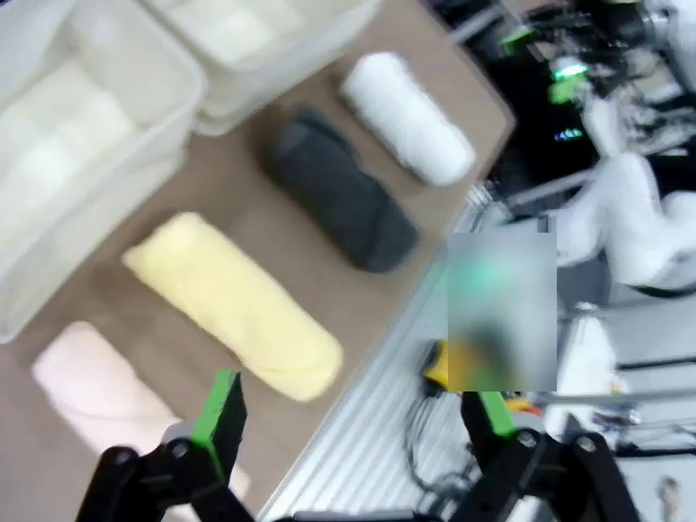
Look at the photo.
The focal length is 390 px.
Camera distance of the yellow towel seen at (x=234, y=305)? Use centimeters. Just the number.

33.5

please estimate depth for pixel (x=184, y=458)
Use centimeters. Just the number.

9.7

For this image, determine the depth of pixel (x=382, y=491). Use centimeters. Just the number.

61.1

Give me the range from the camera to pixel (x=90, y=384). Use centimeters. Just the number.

25.7

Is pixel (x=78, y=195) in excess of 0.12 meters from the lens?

yes

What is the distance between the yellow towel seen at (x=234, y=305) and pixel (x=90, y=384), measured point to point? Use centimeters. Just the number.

14.3

